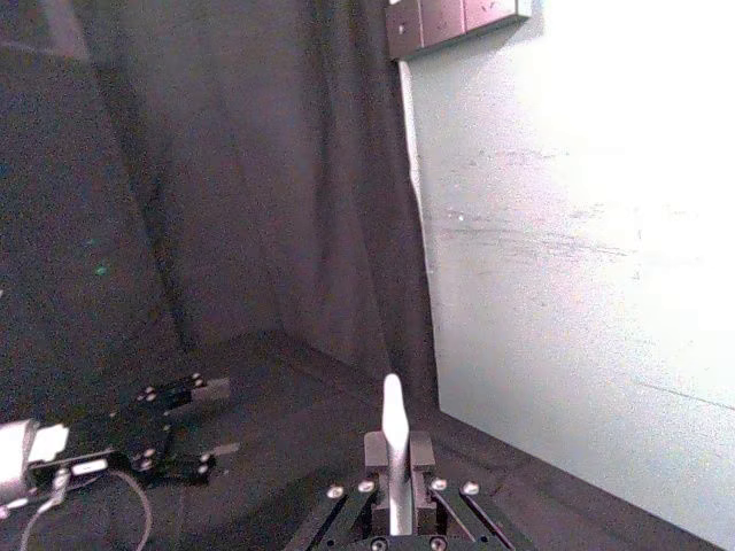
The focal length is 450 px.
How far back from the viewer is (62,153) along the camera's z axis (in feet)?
2.185

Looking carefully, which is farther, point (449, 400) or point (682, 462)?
point (449, 400)

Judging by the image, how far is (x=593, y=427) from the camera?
72.8cm

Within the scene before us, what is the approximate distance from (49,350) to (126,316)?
12.0cm

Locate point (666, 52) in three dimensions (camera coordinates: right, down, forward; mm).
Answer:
(354, -265, 529)

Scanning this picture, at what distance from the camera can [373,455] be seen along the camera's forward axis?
0.141 metres

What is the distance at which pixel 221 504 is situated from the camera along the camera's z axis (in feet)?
1.457

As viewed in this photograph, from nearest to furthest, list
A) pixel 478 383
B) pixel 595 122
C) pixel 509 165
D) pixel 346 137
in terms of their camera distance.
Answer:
pixel 595 122, pixel 509 165, pixel 346 137, pixel 478 383

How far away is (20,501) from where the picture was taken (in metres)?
0.346

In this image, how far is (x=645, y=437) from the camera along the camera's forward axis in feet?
2.184

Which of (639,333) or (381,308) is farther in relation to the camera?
(381,308)

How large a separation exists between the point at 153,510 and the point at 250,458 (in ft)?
0.353

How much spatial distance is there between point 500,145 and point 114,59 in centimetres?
61.0

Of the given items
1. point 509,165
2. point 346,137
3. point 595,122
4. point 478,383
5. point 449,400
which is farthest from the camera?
point 449,400

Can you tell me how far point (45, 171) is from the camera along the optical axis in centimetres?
66.1

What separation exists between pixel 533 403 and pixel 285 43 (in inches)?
30.34

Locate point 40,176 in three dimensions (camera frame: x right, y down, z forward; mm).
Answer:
(-479, -147, 659)

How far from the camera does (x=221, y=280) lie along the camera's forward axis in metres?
0.841

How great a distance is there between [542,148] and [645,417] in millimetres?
426

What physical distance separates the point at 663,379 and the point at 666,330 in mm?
75

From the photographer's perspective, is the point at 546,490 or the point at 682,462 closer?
the point at 546,490

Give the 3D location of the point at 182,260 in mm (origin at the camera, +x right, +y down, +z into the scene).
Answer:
(-327, -29, 800)

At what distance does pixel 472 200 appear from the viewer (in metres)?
0.802
